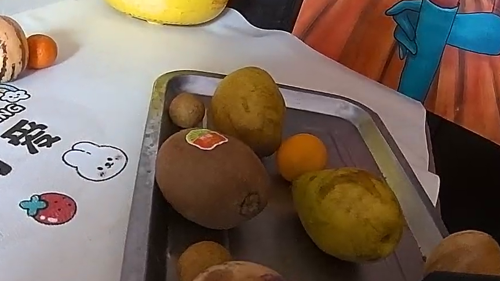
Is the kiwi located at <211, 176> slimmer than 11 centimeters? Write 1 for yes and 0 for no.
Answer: 1
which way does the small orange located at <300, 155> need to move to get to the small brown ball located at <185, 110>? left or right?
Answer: left
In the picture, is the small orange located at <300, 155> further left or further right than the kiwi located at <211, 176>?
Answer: right
